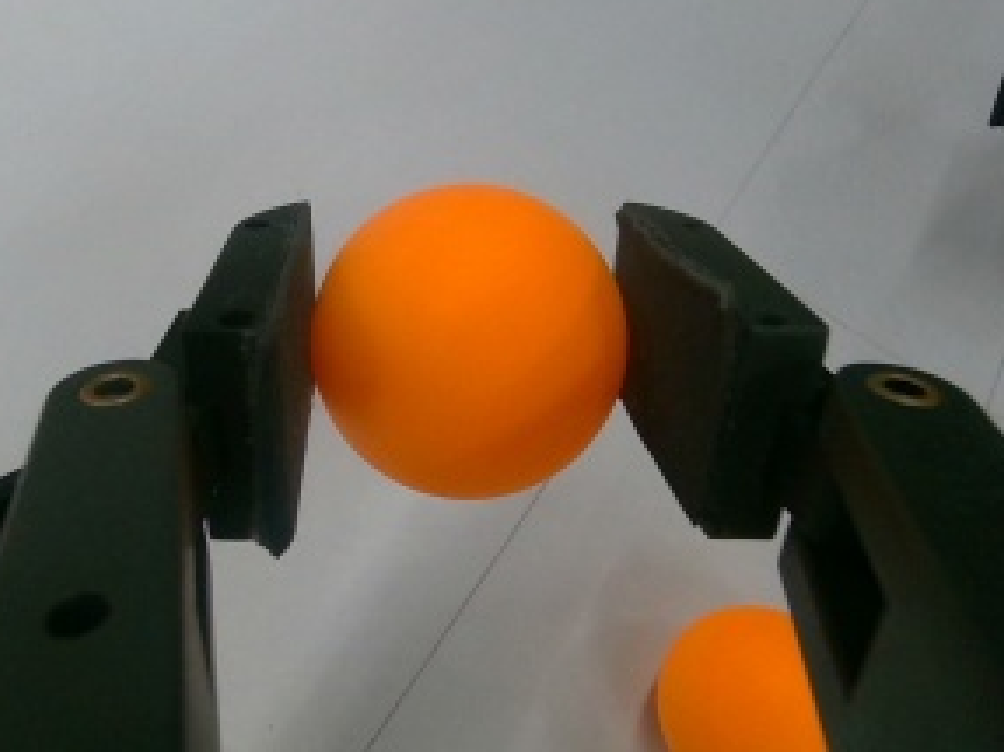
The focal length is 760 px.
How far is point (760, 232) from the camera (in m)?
0.244
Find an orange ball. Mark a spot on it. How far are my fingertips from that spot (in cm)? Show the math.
Where the fingertips would meet: pixel (449, 300), depth ~ 10.8 cm
Orange ball: pixel (470, 323), depth ~ 8.9 cm
Forward = object depth - fingertip depth = 8.9 - 10.8 = -1.9 cm
Right of the fingertips ~ 0.2 cm
Down from the fingertips ~ 0.4 cm
Distance = sqrt(forward**2 + right**2 + down**2) = sqrt((-1.9)**2 + 0.2**2 + 0.4**2) = 2.0 cm
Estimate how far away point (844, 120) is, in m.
0.276
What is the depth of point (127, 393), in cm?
7.7
